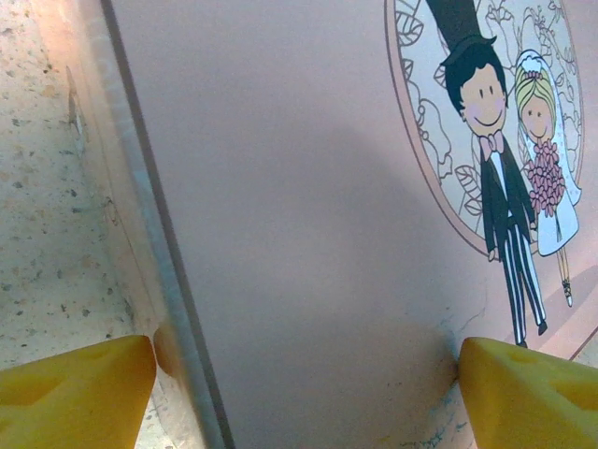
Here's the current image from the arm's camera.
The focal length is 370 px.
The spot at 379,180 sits 0.085 meters from the camera.
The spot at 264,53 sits 0.071 meters from the camera.
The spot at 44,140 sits 0.117 meters from the camera.
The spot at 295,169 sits 0.074 meters from the camera.
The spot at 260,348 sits 0.069 meters from the camera.
